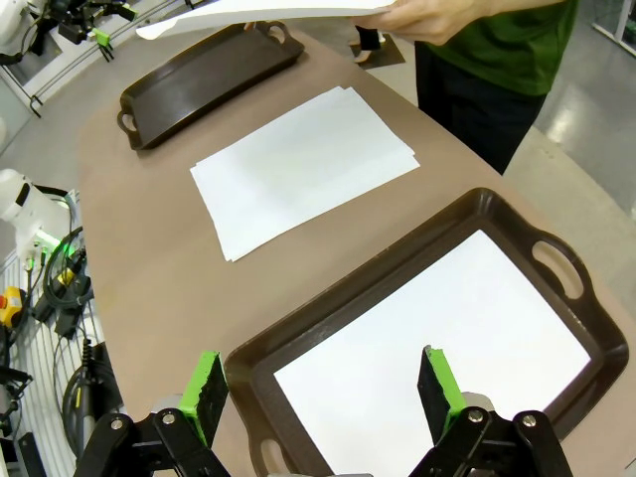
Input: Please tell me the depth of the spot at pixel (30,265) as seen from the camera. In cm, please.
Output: 69.8 centimetres
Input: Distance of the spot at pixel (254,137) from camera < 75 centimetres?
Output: yes
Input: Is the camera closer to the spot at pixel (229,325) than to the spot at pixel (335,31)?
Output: yes
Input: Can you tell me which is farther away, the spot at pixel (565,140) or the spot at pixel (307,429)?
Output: the spot at pixel (565,140)
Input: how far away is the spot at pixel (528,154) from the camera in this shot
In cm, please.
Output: 143.7 centimetres
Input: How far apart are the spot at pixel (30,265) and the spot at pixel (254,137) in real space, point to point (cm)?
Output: 67.5 centimetres
